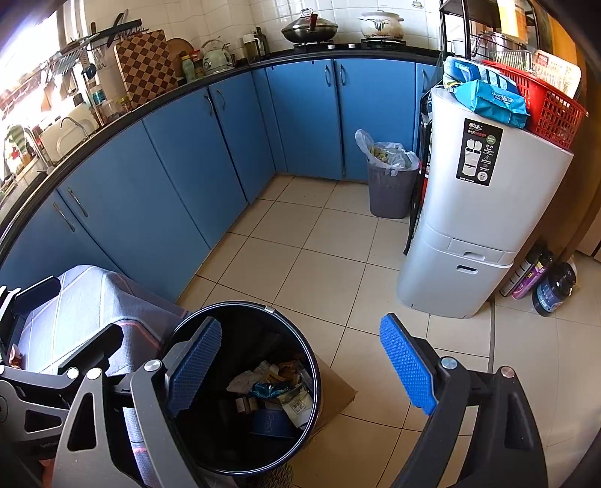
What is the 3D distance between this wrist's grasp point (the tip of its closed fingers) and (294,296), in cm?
78.0

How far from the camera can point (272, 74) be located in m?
0.925

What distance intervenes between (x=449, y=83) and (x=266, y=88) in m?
1.016

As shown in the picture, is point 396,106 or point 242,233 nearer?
point 396,106

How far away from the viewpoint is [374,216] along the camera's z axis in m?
1.121

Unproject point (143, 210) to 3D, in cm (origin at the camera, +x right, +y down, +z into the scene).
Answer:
(-56.6, -15.9, 68.3)

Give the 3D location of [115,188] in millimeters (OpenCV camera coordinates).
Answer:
(-603, -217, 550)

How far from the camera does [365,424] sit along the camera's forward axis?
550 mm

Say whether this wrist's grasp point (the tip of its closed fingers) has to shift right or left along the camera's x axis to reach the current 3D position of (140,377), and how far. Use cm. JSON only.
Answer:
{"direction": "left", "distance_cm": 5.8}

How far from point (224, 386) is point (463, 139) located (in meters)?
0.660

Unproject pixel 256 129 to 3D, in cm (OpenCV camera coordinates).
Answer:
(-24.7, -70.0, 114.1)

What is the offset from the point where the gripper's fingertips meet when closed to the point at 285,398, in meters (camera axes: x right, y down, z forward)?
(-0.028, 0.218, 0.224)

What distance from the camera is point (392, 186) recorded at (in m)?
0.937

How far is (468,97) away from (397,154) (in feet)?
2.267

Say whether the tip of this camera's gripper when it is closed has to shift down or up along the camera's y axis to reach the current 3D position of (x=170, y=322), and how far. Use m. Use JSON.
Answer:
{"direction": "down", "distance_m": 0.062}

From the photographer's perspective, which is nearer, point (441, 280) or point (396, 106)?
point (441, 280)

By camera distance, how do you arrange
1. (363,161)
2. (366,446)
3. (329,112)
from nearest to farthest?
(366,446) → (329,112) → (363,161)

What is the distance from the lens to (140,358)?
0.196 m

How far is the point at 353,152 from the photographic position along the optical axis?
1142 millimetres

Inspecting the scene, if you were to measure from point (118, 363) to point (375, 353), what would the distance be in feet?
2.395

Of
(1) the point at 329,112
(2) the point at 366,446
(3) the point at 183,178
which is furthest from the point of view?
(1) the point at 329,112

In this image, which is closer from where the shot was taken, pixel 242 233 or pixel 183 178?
pixel 183 178

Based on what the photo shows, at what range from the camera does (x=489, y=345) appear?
1.990ft

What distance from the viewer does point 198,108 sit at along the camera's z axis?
0.754 m

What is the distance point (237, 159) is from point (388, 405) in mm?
1246

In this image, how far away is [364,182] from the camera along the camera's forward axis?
4.200 ft

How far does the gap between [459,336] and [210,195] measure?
1.203 meters
